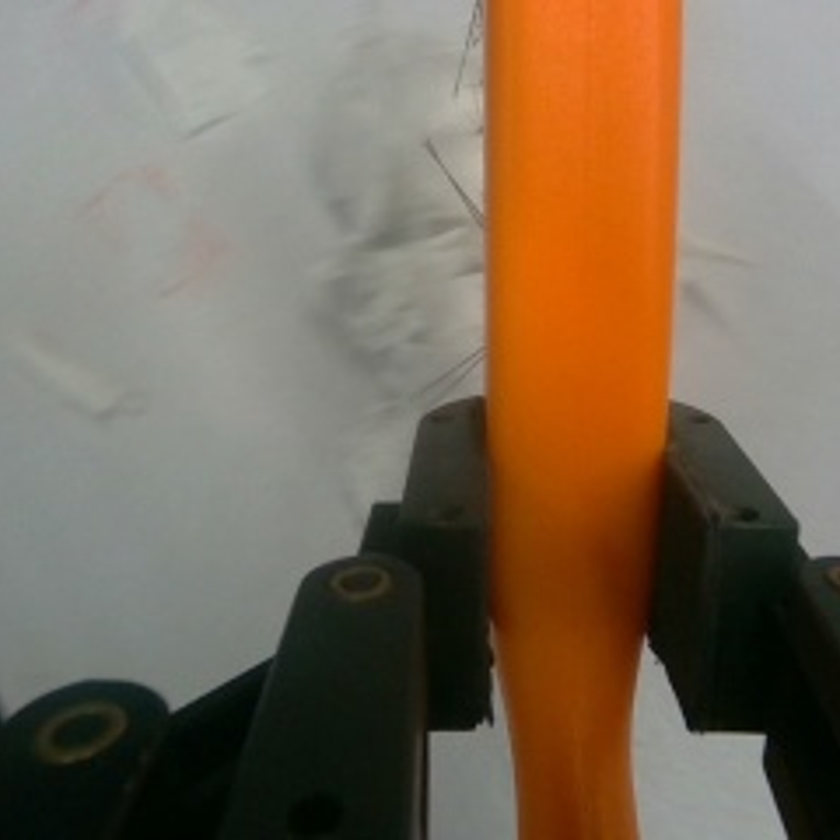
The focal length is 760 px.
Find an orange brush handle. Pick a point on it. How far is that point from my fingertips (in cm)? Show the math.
Where the fingertips would meet: at (556, 463), depth ≈ 11.2 cm
Orange brush handle: at (582, 54), depth ≈ 8.1 cm
Ahead = object depth − fingertip depth = 8.1 − 11.2 = -3.1 cm
Right of the fingertips ≈ 0.0 cm
Down from the fingertips ≈ -4.5 cm
Straight-line distance = √(ahead² + right² + down²) = √((-3.1)² + 0.0² + (-4.5)²) = 5.5 cm
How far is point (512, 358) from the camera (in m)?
0.088
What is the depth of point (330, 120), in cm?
24.6
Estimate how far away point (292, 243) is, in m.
0.235
